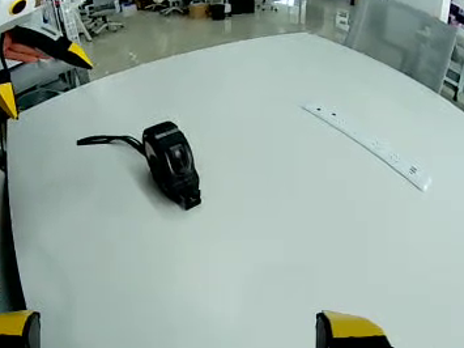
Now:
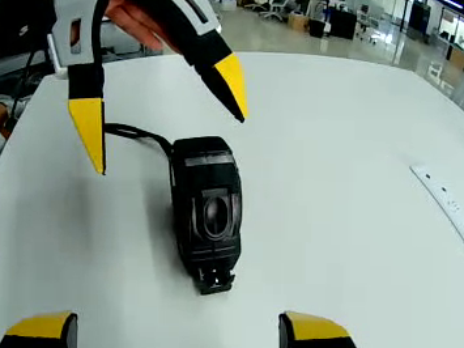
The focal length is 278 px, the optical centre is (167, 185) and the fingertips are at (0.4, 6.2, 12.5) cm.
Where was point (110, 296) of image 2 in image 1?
[131, 227]
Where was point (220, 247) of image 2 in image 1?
[186, 177]
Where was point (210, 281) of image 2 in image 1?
[188, 200]
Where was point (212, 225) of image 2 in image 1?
[179, 163]
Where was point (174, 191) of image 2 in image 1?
[150, 161]
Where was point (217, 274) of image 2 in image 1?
[190, 195]
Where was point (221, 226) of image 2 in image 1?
[184, 163]
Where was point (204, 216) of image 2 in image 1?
[174, 159]
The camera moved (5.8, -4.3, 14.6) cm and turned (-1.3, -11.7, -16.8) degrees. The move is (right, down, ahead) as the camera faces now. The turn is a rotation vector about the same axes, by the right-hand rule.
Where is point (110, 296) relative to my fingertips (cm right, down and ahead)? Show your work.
In image 1: (131, 227)
Lens distortion: too large to triangulate
Estimated depth ≈ 19.6 cm
Right of the camera ≈ -4.3 cm
Down from the camera ≈ 8.4 cm
Offset = (right, down, depth) − fingertips = (-4.3, 8.4, 19.6) − (0.4, 6.2, 12.5) = (-4.7, 2.2, 7.1) cm
Between the fingers? no
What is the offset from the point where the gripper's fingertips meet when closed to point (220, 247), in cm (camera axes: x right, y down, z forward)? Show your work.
In image 1: (186, 177)
Lens distortion: small
Without the rotation = (186, 177) rotated by (1.3, 11.7, 16.8) degrees = (246, 185)
Disparity in y = 185 − 247 = -62 px
Pixels from centre = 185 − 185 = 0 px
Depth = (focal length × move down − pixels from centre × move ahead) / disparity = (278 × (-4.3) − 0 × 14.6) / (-62) = (-1195.4 − 0) / (-62) = -1195.4 / (-62) = 19.3 cm
Right of the camera ≈ 3.8 cm
Down from the camera ≈ 4.5 cm
Offset = (right, down, depth) − fingertips = (3.8, 4.5, 19.3) − (0.4, 6.2, 12.5) = (3.4, -1.7, 6.8) cm
Between the fingers? no
